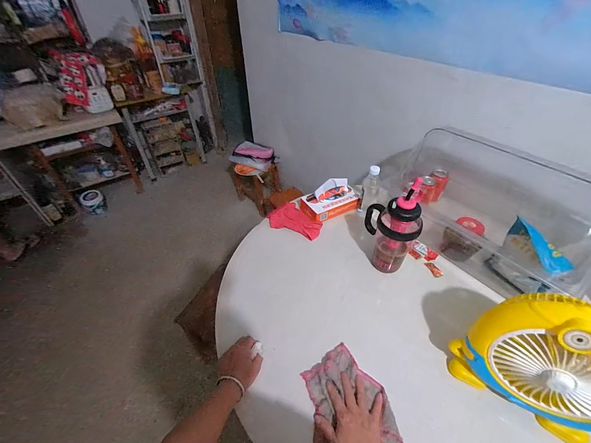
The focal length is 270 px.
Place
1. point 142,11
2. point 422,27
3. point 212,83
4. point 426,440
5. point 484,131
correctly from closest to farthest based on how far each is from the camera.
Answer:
point 426,440
point 422,27
point 484,131
point 142,11
point 212,83

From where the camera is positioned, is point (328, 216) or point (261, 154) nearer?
point (328, 216)

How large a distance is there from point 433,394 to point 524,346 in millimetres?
206

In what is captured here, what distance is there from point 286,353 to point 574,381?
1.671 feet

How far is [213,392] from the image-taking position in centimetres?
54.1

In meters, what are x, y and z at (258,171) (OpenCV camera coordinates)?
(-0.261, -0.350, 1.891)

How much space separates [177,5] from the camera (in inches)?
79.03

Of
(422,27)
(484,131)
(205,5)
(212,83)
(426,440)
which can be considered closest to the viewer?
(426,440)

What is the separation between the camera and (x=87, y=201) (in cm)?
210.5

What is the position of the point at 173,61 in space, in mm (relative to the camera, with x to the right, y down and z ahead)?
(-997, -1303, 2188)

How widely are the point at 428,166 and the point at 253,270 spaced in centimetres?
70.9

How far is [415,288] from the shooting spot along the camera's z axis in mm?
746

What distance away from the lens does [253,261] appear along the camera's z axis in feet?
2.671

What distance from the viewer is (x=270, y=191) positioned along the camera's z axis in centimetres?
198.3

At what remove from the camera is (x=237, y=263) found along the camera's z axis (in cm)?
81.2

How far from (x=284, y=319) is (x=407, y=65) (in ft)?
3.200

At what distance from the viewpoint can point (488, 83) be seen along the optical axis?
91.6 centimetres

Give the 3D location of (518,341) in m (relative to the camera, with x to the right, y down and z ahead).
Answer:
(0.380, 0.205, 0.459)

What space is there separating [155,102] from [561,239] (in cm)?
255.4

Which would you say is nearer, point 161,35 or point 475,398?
point 475,398

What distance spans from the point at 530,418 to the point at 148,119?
2.689 m

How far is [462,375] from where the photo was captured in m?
0.584

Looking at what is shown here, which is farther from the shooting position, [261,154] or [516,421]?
[261,154]
